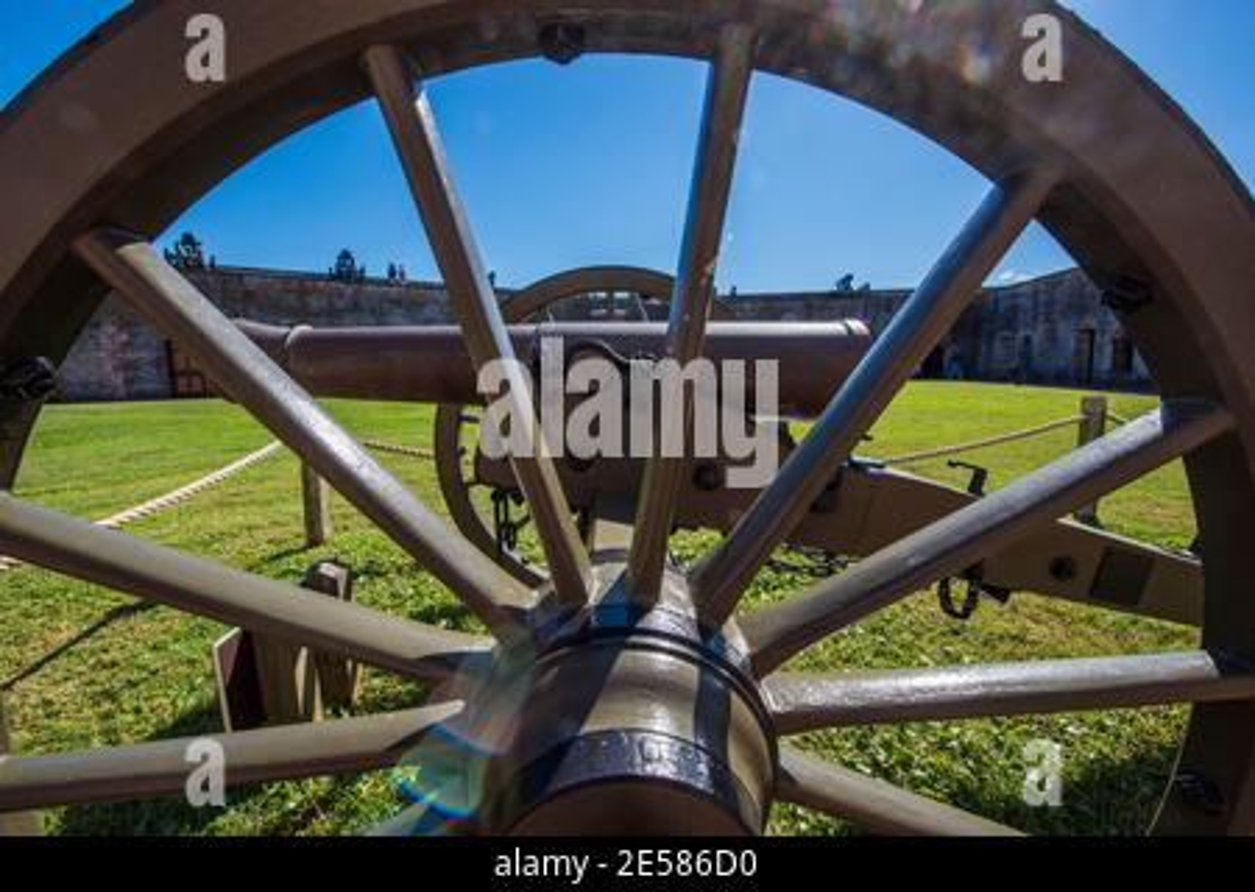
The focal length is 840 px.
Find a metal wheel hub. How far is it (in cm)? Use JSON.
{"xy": [637, 728], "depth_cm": 63.8}
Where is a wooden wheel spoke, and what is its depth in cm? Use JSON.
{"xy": [695, 294], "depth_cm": 69.7}
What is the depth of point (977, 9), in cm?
67.0
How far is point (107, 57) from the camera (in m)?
0.663
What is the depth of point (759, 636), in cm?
76.3
